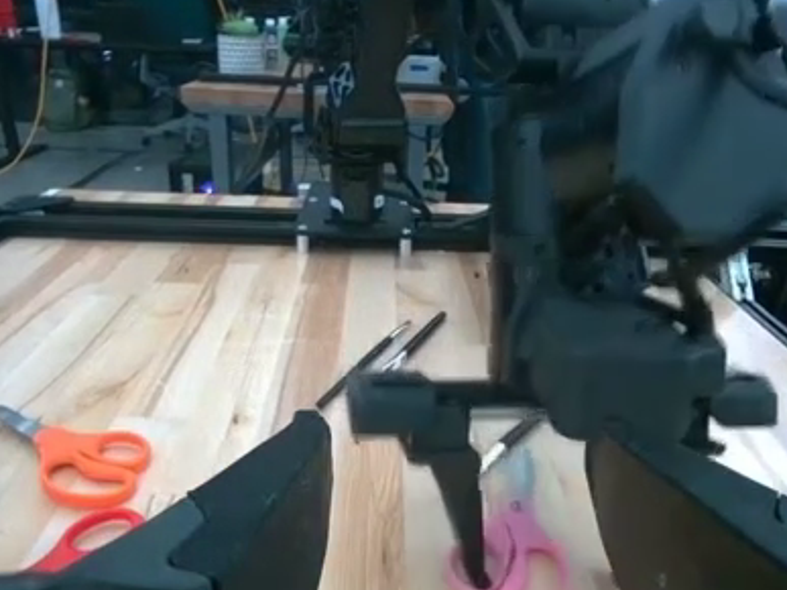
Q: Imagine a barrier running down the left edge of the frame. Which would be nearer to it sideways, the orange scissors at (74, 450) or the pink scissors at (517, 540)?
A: the orange scissors
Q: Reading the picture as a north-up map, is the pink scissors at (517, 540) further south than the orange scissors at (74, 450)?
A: yes
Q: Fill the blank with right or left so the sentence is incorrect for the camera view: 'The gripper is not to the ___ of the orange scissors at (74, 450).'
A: right
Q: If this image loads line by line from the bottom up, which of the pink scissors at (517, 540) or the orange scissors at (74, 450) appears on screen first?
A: the pink scissors
